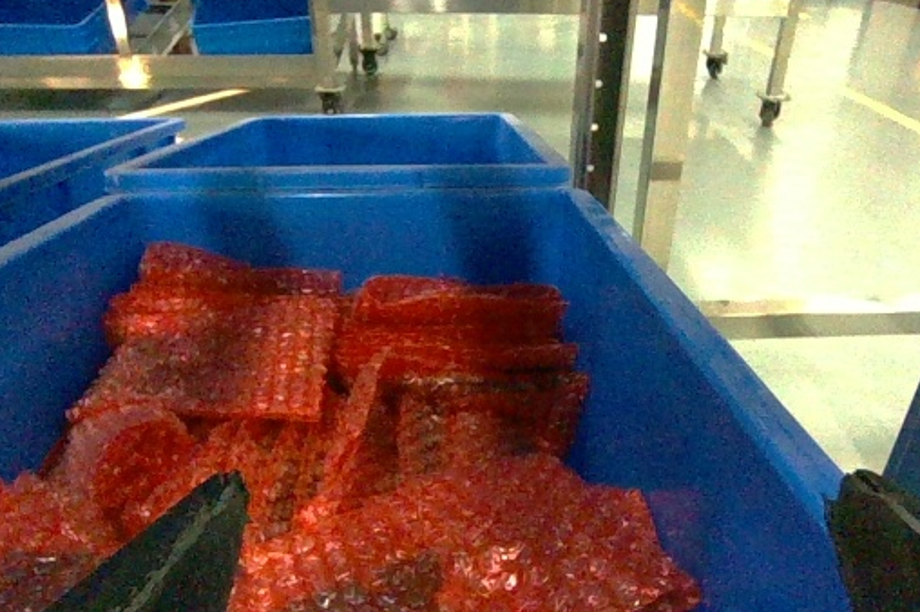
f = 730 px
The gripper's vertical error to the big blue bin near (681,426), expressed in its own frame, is 10.3 cm down.
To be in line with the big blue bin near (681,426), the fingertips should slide 7.2 cm to the right.
